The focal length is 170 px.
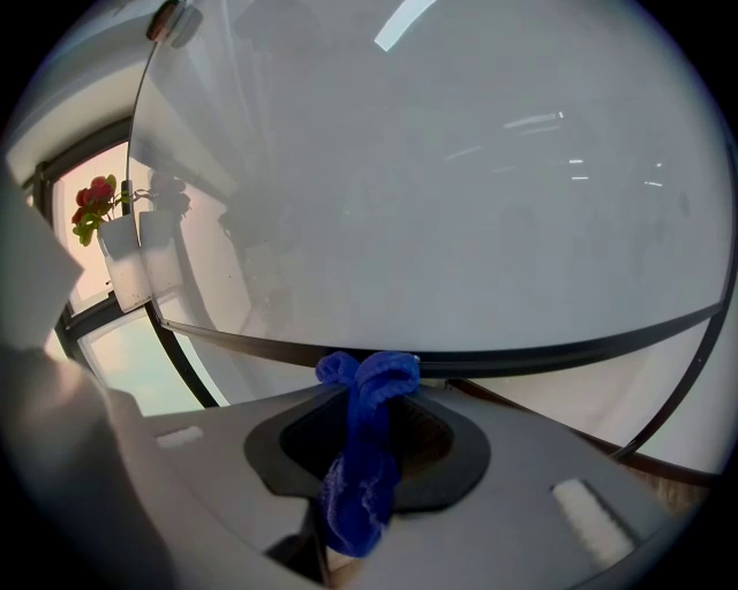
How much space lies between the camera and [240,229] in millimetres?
94

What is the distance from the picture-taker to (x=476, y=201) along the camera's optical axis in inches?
2.42

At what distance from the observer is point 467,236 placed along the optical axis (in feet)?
0.223

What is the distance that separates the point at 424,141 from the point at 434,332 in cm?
9.1

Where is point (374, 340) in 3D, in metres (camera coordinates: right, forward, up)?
(0.002, 0.100, -0.027)

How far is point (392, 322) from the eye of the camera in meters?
0.093

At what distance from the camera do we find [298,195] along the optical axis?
0.078 m

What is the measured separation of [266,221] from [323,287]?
51mm

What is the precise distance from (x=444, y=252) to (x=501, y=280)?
31mm

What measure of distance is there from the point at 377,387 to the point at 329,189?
0.342 feet

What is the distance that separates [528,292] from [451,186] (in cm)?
6.3

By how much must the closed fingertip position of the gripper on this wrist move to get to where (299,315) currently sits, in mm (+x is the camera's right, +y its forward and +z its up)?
(-39, 1, 40)

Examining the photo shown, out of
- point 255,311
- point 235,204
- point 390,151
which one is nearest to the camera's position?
point 390,151

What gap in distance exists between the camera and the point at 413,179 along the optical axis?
0.064m

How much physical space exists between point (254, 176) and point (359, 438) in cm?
16.9

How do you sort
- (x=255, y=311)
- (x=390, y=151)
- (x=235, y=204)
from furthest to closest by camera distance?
(x=255, y=311) → (x=235, y=204) → (x=390, y=151)

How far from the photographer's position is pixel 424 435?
2.66 inches

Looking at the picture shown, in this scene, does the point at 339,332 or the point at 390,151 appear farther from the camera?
the point at 339,332

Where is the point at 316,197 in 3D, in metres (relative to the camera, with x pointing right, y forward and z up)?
(-0.026, 0.077, 0.047)

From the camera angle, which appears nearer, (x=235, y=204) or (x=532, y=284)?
(x=532, y=284)

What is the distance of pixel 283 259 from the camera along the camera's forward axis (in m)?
0.095

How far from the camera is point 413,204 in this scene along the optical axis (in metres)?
0.069

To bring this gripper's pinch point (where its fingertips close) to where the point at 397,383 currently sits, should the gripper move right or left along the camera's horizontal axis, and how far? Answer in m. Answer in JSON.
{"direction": "right", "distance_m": 0.021}

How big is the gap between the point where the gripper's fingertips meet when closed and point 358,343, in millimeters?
23

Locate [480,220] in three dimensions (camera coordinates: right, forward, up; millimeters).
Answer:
(47, 64, 32)
